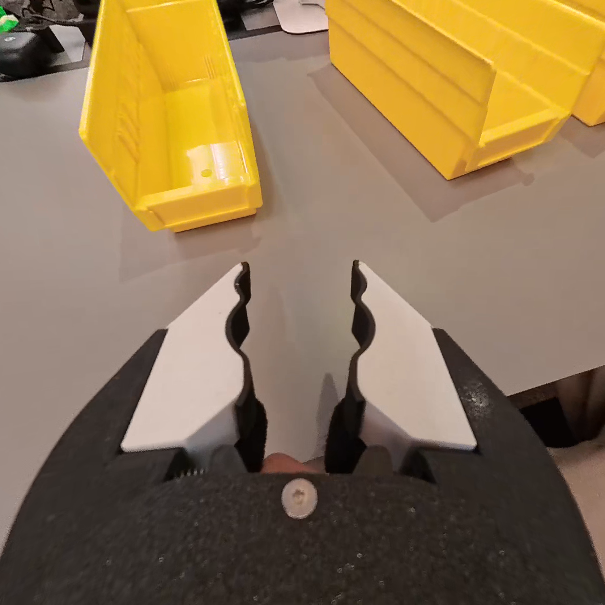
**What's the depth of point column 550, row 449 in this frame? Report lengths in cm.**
25.2

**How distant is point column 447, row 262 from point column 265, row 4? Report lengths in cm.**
57.2

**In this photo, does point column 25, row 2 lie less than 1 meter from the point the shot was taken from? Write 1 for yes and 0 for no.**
0

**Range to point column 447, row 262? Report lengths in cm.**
24.2

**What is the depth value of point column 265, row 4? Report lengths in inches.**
19.3

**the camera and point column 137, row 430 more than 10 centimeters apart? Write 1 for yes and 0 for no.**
0

